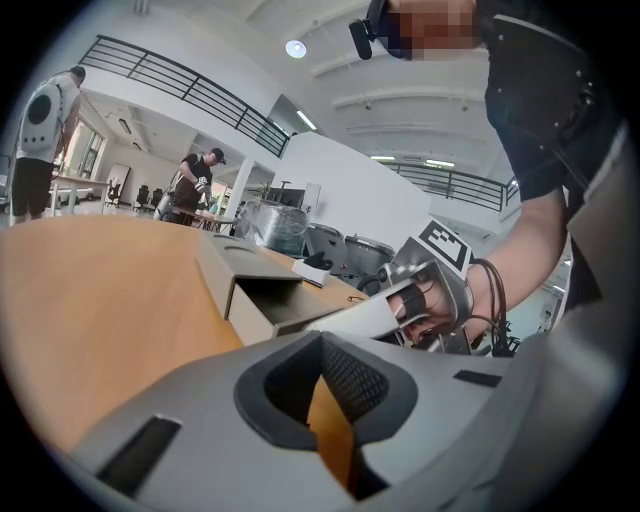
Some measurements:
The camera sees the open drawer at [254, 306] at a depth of 147 millimeters.
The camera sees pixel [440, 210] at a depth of 3174 millimeters.
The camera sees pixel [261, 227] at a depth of 1372 millimeters.
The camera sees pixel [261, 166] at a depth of 4137 millimeters.
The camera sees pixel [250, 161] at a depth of 3758 millimeters.
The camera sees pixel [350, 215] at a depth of 2870 millimeters.
